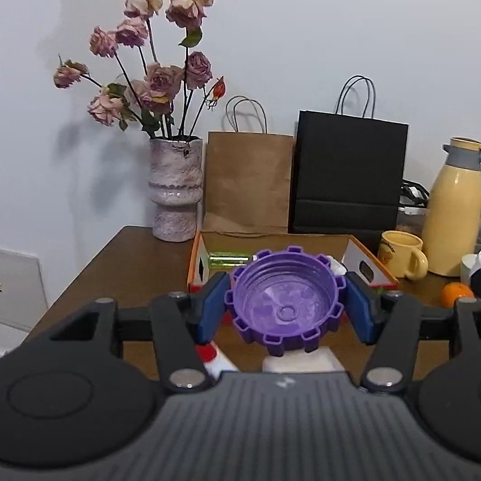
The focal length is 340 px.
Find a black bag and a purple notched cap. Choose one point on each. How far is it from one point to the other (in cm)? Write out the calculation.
Black bag: at (348, 171), depth ~ 76.3 cm
Purple notched cap: at (285, 302), depth ~ 14.5 cm
Difference in the image plane ~ 17.5 cm
Depth difference = 76.3 - 14.5 = 61.8 cm
Total distance = sqrt(difference in the image plane**2 + depth difference**2) = sqrt(17.5**2 + 61.8**2) = 64.2 cm
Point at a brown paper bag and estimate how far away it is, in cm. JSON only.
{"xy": [249, 180], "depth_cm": 78.8}
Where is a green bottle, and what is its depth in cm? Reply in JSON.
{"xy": [229, 257], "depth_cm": 65.7}
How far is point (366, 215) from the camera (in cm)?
78.6
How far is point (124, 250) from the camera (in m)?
0.675
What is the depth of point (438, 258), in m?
0.705
